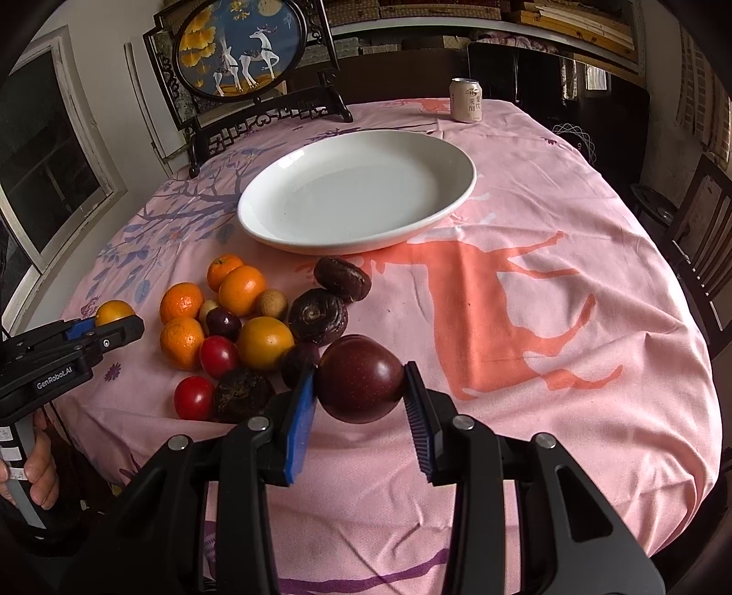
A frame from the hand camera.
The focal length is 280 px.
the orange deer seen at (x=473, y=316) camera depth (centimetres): 17.7
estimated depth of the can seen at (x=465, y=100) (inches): 15.9
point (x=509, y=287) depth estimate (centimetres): 18.5
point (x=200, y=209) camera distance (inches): 14.5
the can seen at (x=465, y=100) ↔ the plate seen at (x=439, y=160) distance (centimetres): 26.0
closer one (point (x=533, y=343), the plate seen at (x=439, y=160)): point (x=533, y=343)
